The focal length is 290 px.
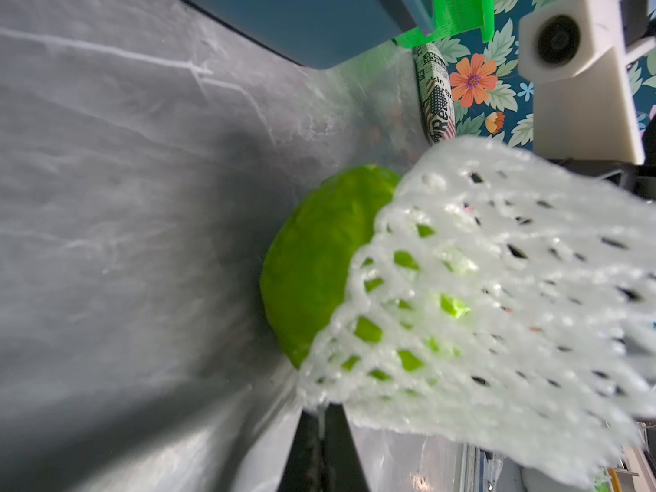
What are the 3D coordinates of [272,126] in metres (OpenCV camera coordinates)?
(-0.024, -0.048, 0.123)

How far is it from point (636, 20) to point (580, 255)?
152mm

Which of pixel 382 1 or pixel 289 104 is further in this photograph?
pixel 289 104

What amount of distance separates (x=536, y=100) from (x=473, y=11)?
0.190 metres

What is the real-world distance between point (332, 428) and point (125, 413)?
0.049m

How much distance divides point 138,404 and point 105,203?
0.149 ft

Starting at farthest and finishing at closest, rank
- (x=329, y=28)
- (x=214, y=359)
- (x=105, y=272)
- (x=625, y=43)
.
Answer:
(x=625, y=43)
(x=329, y=28)
(x=214, y=359)
(x=105, y=272)

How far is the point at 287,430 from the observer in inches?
4.21

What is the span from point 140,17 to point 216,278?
2.90 inches

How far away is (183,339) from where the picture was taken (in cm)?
8.1

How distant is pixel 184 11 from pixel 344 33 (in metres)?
0.060

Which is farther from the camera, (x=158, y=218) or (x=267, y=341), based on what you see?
(x=267, y=341)

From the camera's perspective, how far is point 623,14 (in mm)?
133

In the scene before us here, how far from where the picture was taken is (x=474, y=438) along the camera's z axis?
0.081 metres

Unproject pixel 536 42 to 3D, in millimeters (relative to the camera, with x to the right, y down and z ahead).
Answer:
(111, -101, 153)

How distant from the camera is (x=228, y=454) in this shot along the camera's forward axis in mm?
87

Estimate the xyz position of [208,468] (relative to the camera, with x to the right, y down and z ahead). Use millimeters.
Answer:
(-33, 58, 81)

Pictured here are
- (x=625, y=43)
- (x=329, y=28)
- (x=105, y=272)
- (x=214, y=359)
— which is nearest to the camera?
(x=105, y=272)

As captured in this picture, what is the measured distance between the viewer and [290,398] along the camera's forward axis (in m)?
0.111

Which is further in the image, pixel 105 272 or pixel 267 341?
pixel 267 341

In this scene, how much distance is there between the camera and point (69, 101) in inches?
2.60

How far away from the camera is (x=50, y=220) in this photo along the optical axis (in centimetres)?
6.0

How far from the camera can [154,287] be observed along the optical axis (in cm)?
7.6
